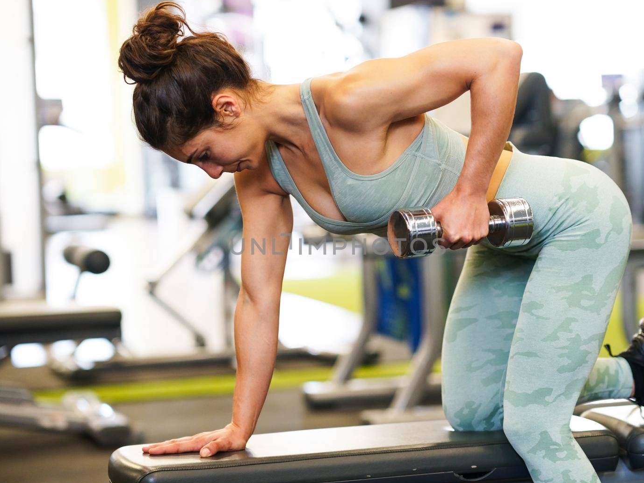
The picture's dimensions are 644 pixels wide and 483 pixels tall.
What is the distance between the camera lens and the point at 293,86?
2.57 metres

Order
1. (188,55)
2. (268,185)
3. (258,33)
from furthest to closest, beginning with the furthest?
(258,33), (268,185), (188,55)

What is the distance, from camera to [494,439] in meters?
2.87

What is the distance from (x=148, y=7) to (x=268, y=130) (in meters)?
0.34

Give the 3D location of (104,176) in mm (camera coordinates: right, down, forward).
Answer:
(-3845, -1160, 25276)

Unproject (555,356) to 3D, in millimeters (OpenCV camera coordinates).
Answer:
(428, 210, 2603)

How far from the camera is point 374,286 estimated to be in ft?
22.3

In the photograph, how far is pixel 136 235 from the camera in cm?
2095

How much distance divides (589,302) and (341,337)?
6730 millimetres

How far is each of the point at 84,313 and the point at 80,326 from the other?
52 mm

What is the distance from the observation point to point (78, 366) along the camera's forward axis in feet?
24.5

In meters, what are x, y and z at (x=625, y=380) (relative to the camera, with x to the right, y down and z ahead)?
(0.68, 0.31, 3.16)

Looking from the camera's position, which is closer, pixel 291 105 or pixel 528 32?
pixel 291 105

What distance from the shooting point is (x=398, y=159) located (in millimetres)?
2523

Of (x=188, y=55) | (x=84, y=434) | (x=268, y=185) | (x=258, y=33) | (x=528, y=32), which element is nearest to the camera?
(x=188, y=55)

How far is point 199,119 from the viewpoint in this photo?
2378 millimetres

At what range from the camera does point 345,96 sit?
2375mm

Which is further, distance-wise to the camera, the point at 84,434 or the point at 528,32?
the point at 528,32

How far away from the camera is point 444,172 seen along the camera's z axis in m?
2.62

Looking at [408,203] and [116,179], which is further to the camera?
[116,179]

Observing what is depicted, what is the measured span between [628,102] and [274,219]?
18.8 feet

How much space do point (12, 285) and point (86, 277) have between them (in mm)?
7485

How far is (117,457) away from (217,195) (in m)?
4.54
